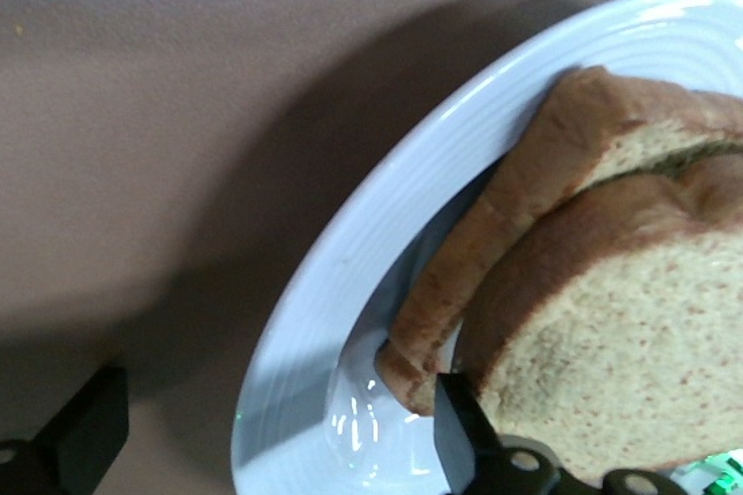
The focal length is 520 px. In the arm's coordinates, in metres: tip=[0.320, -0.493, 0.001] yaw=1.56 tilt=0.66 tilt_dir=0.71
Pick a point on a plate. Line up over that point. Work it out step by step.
Plate: at (325, 445)
Going straight down, the gripper lands at: (282, 400)
Error right in the picture ≈ 0.009 m
Error up in the picture ≈ -0.015 m
Picture right, in the arm's axes = (cos(yaw), sin(yaw)) = (cos(1.56), sin(1.56)) = (0.011, 1.000)
Picture up, in the arm's axes = (-sin(yaw), cos(yaw)) = (-1.000, 0.011)
Move = error right * picture right + error up * picture up = 0.009 * (0.011, 1.000) + (-0.015) * (-1.000, 0.011) = (0.015, 0.009) m
Target = tip + move = (0.320, -0.493) + (0.015, 0.009) = (0.335, -0.484) m
Length of the move = sqrt(0.015^2 + 0.009^2) = 0.017 m
Lined up to begin with (within 0.02 m)? 0.017 < 0.02, so yes
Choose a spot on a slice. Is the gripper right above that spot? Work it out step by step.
Slice: at (603, 126)
Going straight down, the gripper lands at: (282, 400)
Error right in the picture ≈ 0.062 m
Error up in the picture ≈ 0.095 m
Picture right, in the arm's axes = (cos(yaw), sin(yaw)) = (cos(1.56), sin(1.56)) = (0.011, 1.000)
Picture up, in the arm's axes = (-sin(yaw), cos(yaw)) = (-1.000, 0.011)
Move = error right * picture right + error up * picture up = 0.062 * (0.011, 1.000) + 0.095 * (-1.000, 0.011) = (-0.094, 0.063) m
Target = tip + move = (0.320, -0.493) + (-0.094, 0.063) = (0.226, -0.430) m
Length of the move = sqrt((-0.094)^2 + 0.063^2) = 0.113 m
Lined up (within 0.02 m)? 0.113 >= 0.02, so no
